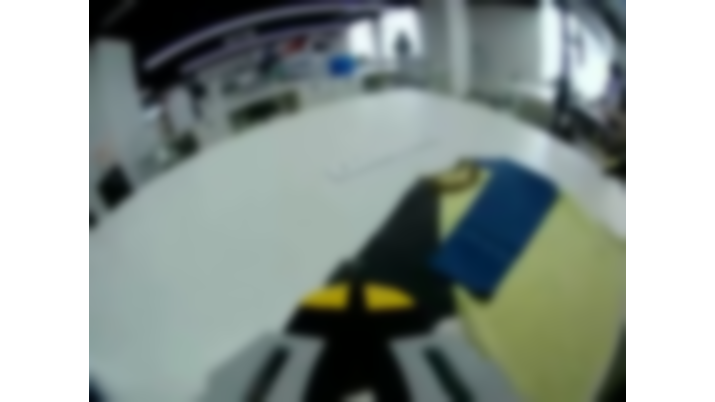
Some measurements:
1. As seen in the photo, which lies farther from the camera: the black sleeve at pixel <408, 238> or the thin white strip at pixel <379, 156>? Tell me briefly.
I'd go with the thin white strip.
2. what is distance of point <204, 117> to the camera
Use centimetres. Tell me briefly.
That's 156.4 centimetres.
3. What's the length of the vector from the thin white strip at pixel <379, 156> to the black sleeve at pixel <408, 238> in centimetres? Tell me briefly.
Best guess: 22.7 centimetres.
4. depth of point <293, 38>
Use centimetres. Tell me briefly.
About 451.1 centimetres from the camera.
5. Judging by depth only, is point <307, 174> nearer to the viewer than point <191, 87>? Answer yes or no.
Yes.
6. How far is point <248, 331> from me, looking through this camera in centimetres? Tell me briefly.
Maybe 17.2 centimetres.
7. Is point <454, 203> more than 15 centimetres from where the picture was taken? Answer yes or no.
Yes.
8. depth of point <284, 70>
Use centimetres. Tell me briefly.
Depth: 451.8 centimetres.
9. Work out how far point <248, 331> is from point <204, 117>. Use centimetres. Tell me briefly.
~223.2 centimetres
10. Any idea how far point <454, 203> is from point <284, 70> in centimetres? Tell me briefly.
I get 585.9 centimetres.
